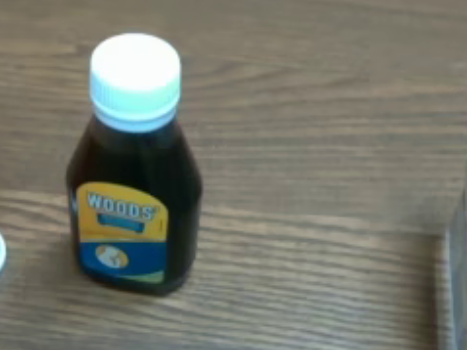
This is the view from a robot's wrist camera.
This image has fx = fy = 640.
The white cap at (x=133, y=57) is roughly 2.8 centimetres across.
